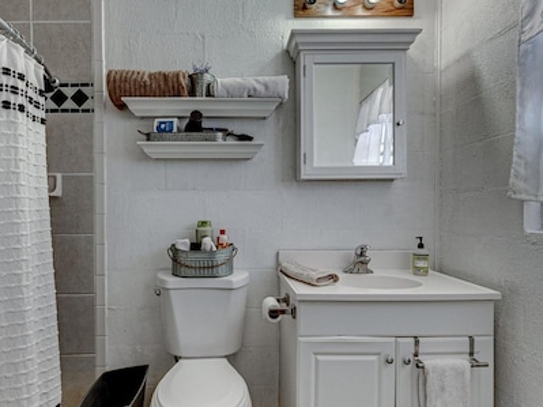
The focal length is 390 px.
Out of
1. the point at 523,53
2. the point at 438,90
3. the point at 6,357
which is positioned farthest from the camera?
the point at 438,90

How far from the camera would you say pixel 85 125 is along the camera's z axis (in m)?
1.92

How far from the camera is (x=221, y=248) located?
185cm

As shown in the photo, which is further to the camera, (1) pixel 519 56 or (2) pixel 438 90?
(2) pixel 438 90

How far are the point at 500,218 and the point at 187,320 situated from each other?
1399 millimetres

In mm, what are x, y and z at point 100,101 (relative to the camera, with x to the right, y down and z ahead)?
(-880, -517, 1934)

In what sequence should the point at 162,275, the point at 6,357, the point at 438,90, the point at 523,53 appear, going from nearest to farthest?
the point at 6,357
the point at 523,53
the point at 162,275
the point at 438,90

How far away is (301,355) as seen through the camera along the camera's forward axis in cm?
152

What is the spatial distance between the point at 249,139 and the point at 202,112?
0.27m

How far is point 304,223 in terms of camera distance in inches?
81.0

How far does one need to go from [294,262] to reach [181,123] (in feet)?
2.95

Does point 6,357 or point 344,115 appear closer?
point 6,357

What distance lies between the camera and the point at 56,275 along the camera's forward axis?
1864 millimetres

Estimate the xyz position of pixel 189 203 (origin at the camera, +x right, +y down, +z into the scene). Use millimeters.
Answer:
(-429, 4, 1984)

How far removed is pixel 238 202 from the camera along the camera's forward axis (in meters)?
2.02

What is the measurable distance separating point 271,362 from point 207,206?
882 millimetres

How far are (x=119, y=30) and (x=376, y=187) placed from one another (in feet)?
5.08

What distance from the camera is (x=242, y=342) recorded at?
6.48 ft

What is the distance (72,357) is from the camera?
1.86 metres

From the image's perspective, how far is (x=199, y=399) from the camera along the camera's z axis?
1.35 m

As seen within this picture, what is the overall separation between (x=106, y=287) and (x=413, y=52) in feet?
6.59

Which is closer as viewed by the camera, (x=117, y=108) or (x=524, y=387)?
(x=524, y=387)

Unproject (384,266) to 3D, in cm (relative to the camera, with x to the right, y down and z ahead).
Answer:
(57, 33, 209)
